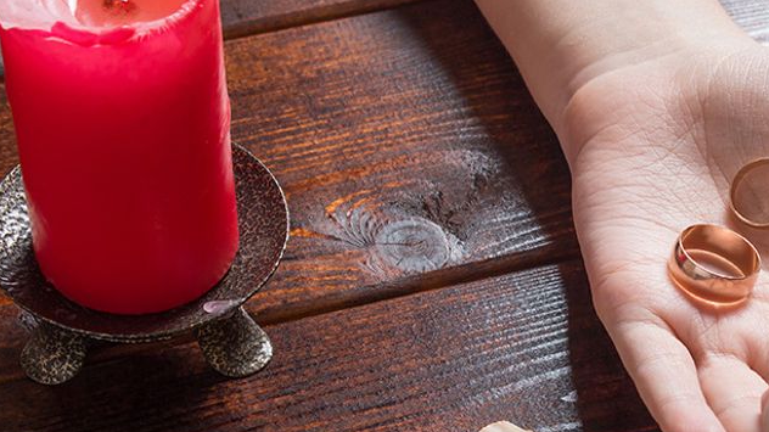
Q: Does the metal candle holder @ (99, 326) stretch wider than 0.05 meters? Answer yes or no.
A: yes
